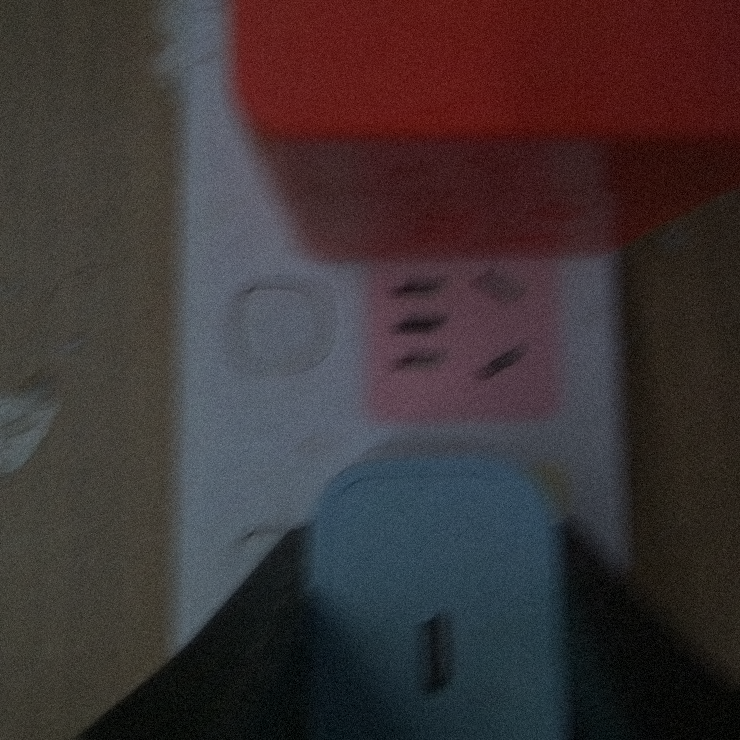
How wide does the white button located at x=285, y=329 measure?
approximately 1.6 centimeters
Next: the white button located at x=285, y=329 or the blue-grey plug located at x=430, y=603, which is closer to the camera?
the blue-grey plug
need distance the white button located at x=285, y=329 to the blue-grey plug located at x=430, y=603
approximately 5.8 centimeters
